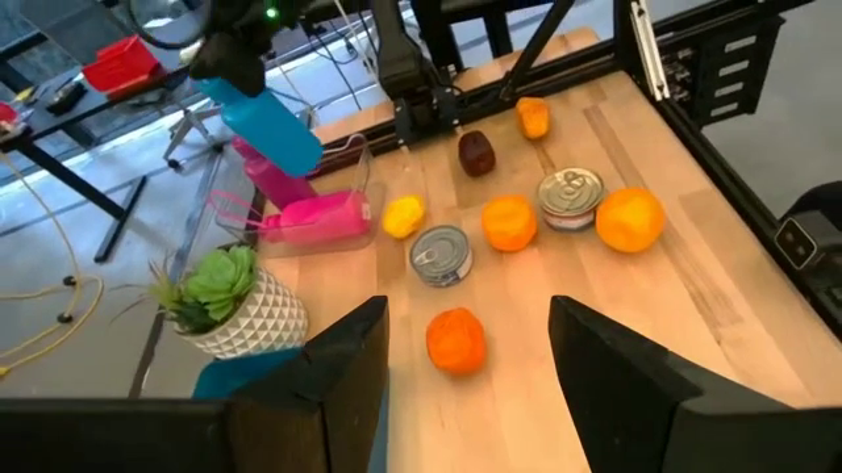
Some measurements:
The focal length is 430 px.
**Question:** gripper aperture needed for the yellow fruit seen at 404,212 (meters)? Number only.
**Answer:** 0.071

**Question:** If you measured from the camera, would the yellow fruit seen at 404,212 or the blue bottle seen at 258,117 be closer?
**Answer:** blue bottle

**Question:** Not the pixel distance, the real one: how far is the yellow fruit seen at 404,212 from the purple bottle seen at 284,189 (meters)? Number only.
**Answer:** 0.222

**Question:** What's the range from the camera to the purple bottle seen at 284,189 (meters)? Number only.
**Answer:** 0.732

